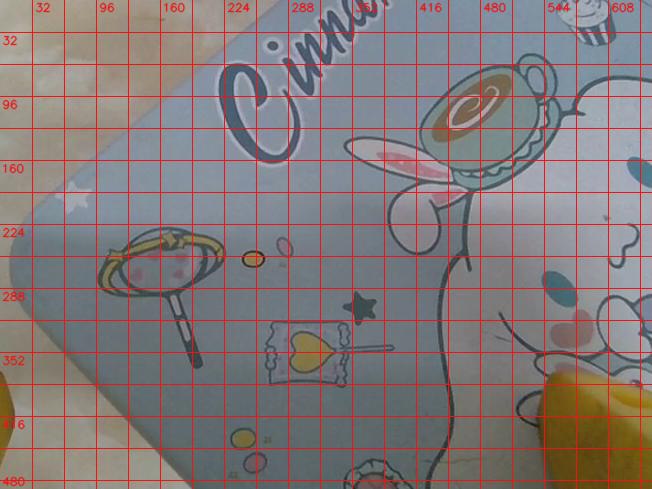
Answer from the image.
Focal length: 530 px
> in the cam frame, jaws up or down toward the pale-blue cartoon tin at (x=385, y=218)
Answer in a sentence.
Aiming the end effector at the pale-blue cartoon tin at (x=385, y=218) requires, in the camera image, a move up.
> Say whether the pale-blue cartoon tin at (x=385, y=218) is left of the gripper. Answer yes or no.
No
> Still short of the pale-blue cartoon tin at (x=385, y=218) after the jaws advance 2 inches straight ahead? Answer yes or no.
No
